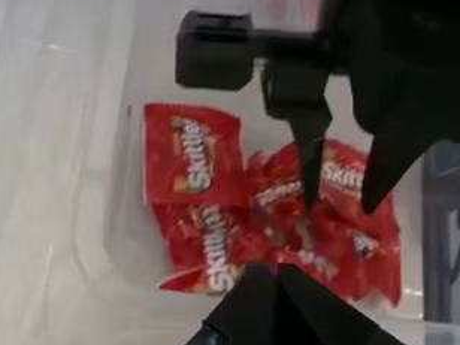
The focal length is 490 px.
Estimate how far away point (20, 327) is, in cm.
29.1
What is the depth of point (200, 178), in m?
0.32
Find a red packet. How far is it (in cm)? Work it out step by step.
Pixel: (194, 175)
Edge pixels: (145, 154), (241, 154)
Apparent size = 241 − 145 = 96 px
Real size ≈ 6.7 cm
Distance from the camera = focal length × real size ÷ apparent size = 490 × 6.7 ÷ 96 = 34.2 cm
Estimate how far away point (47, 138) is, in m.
0.33
